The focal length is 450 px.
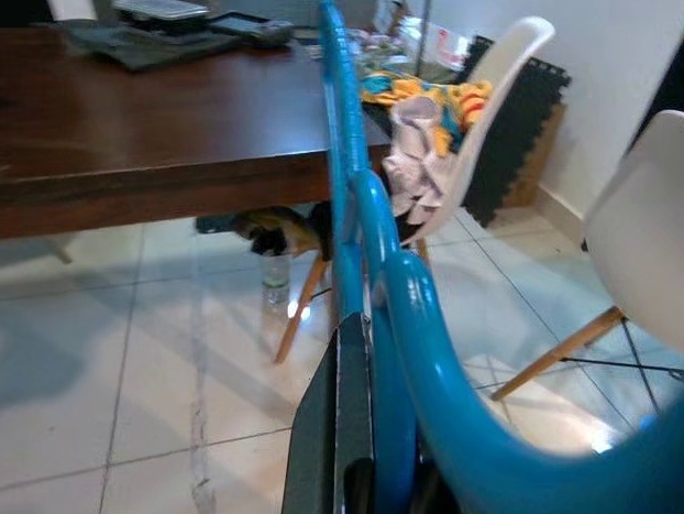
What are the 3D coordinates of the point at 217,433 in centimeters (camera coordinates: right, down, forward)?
(-26.9, 38.0, 97.4)

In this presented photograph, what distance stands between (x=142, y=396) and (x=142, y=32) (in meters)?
0.752

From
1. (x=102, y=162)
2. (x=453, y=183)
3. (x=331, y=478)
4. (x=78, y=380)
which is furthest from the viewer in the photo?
(x=78, y=380)

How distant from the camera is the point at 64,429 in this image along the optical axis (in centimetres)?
95.7

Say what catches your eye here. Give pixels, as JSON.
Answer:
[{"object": "hanger", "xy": [352, 212]}]

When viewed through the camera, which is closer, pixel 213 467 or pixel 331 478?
pixel 331 478

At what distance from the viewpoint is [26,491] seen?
87.0cm

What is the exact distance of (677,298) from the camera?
65.9 cm

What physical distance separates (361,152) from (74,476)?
3.432 ft

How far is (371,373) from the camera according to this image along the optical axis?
0.255 feet

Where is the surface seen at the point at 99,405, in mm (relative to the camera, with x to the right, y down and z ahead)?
(-535, 328, 1001)

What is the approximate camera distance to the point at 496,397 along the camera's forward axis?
3.533 ft

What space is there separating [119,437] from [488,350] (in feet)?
2.962

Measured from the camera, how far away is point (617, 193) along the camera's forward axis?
703 mm

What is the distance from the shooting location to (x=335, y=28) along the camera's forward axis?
0.495 feet

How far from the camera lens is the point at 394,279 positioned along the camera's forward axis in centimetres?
6.7

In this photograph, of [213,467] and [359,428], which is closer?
[359,428]

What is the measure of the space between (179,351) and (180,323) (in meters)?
0.092
